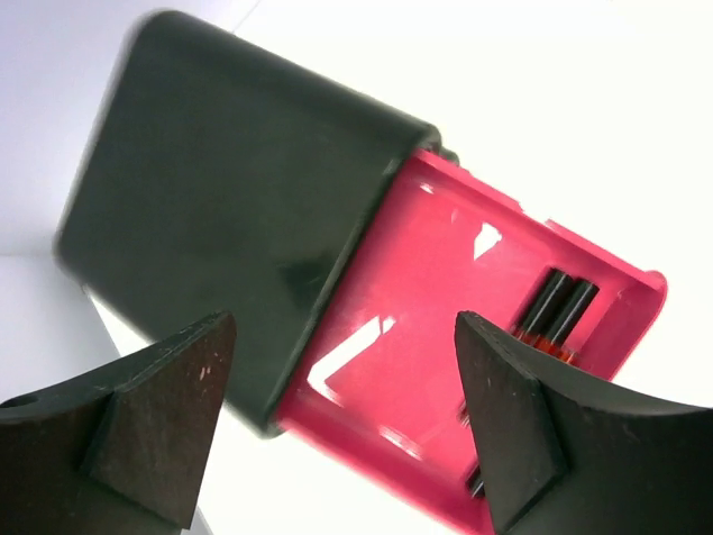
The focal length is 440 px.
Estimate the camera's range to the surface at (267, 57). 9.9 in
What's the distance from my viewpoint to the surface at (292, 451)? 17.0 in
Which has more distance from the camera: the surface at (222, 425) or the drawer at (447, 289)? the surface at (222, 425)
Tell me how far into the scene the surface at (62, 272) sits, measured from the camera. 23.0 in
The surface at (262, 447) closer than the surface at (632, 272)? no
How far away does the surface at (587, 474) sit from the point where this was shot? 2.4 in
